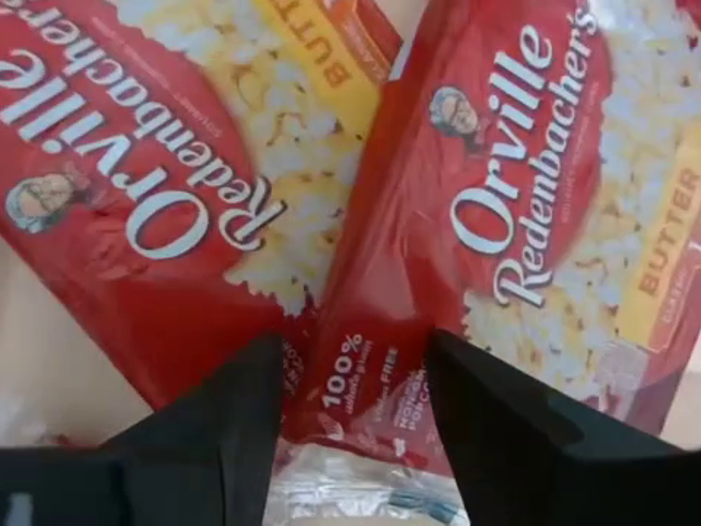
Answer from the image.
**Question:** Distance of pixel [374, 117] from the lens? Roughly is fine. Answer in a sentence.
**Answer:** The picture puts pixel [374, 117] at a depth of 11 centimetres.

**Question:** Estimate the distance between the camera and pixel [397, 298]. Roughly is fine. Answer in a sentence.
**Answer:** Measured from the camera, pixel [397, 298] is 11 centimetres away.

**Question:** What's the z-distance of pixel [370, 211] from the camera? Roughly is fine. Answer in a sentence.
**Answer:** In camera coordinates, pixel [370, 211] has a depth of 11 centimetres.

**Question:** Depth to pixel [311, 200], please. Roughly is fine. Answer in a sentence.
**Answer:** The estimated depth of pixel [311, 200] from the camera is 11 centimetres.

